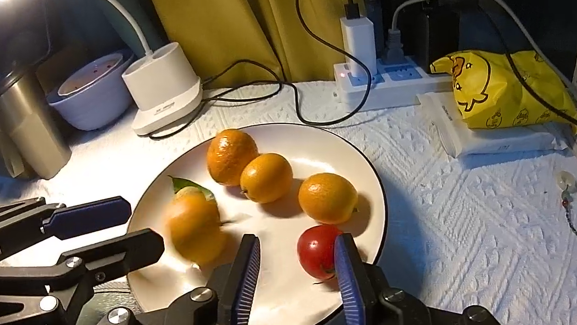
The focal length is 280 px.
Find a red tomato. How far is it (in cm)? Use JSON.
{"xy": [318, 251], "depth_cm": 14.2}
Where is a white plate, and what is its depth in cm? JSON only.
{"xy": [344, 146], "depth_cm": 20.1}
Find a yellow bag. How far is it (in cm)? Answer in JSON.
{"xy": [507, 87], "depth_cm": 16.7}
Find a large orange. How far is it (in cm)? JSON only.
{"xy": [195, 232], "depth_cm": 15.1}
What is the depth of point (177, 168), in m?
0.221
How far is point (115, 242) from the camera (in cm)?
10.8
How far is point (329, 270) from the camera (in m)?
0.141
